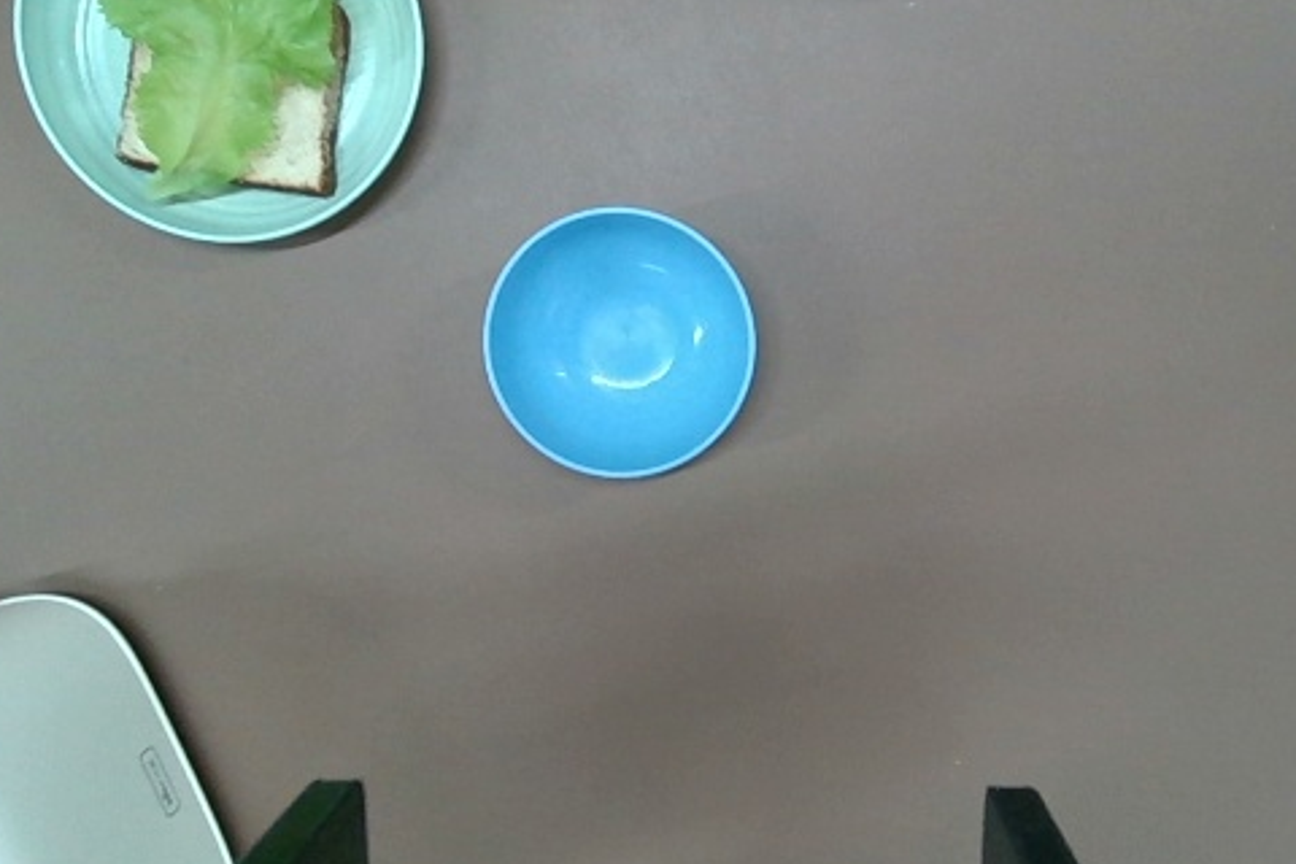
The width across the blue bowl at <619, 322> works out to 136 mm.
